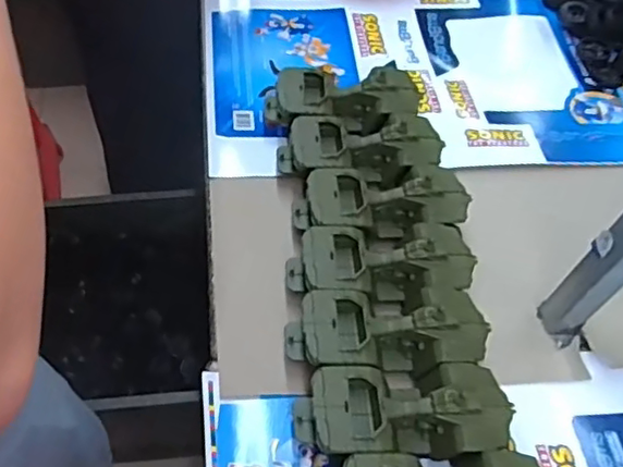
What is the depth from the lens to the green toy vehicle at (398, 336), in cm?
64.5
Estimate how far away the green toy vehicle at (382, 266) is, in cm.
68.8
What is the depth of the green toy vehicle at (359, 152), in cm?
77.8
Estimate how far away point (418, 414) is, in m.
0.56
